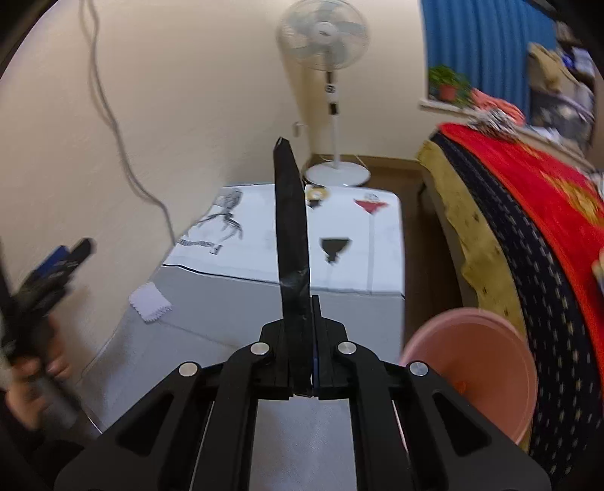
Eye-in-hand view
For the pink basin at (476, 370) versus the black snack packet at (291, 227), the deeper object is the pink basin.
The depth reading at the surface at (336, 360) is 7 cm.
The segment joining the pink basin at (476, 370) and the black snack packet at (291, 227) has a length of 47 cm.
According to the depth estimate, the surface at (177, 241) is 49 cm from the camera.
